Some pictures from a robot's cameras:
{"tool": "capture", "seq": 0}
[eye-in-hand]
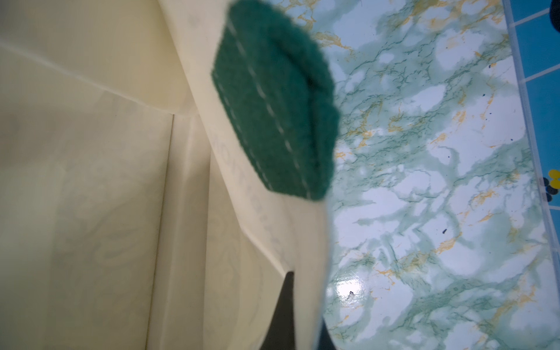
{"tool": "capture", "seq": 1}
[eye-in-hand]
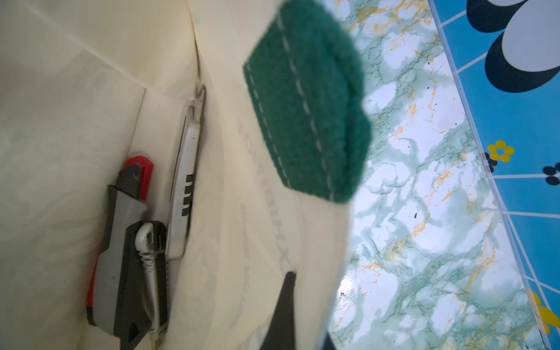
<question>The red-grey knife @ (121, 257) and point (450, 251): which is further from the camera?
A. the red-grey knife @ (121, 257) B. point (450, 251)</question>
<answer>B. point (450, 251)</answer>
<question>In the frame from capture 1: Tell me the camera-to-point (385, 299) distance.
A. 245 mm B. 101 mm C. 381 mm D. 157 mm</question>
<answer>A. 245 mm</answer>
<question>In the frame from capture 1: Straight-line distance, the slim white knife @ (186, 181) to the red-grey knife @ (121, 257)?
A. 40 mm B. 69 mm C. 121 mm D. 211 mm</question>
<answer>B. 69 mm</answer>
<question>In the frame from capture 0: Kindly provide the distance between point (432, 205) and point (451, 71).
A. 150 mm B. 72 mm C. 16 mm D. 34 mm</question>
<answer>A. 150 mm</answer>
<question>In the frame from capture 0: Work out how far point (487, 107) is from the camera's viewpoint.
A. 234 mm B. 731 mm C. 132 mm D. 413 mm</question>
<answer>A. 234 mm</answer>
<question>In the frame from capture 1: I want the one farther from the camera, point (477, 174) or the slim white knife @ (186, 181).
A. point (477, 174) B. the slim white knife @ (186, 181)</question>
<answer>A. point (477, 174)</answer>
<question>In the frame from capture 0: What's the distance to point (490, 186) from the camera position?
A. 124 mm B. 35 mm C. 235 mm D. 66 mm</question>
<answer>C. 235 mm</answer>
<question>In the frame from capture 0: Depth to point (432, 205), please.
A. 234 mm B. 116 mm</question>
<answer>A. 234 mm</answer>
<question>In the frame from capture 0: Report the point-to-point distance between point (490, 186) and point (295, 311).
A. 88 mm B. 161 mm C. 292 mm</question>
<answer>C. 292 mm</answer>
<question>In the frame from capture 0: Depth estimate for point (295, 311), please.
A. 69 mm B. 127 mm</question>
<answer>A. 69 mm</answer>
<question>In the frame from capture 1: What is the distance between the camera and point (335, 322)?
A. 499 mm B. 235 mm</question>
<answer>B. 235 mm</answer>
